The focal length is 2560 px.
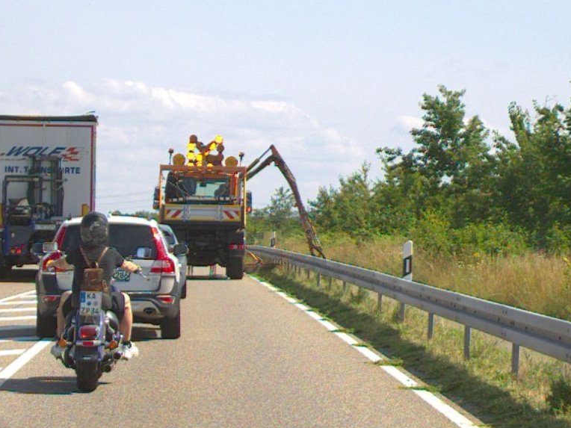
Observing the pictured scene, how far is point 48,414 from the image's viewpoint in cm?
1976

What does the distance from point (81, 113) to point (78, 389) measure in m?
40.0

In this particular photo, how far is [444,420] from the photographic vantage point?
19635 millimetres

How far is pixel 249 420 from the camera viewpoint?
63.1 ft

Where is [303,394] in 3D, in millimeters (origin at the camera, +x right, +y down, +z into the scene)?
(153, 1560, 22328)

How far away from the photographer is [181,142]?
62.5 meters

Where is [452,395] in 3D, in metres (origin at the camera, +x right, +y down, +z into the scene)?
(1.45, 1.57, 22.24)

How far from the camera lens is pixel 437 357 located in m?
27.4

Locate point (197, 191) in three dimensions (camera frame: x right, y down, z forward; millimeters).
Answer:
(-2367, -607, 69070)

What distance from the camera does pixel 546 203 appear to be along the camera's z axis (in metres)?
79.7

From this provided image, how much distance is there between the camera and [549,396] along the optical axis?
20.5 meters

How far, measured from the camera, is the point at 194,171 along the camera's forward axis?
6915cm

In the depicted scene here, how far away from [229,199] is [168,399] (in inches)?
1771

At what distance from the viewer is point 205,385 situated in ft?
76.8

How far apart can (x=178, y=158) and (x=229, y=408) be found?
4187 cm
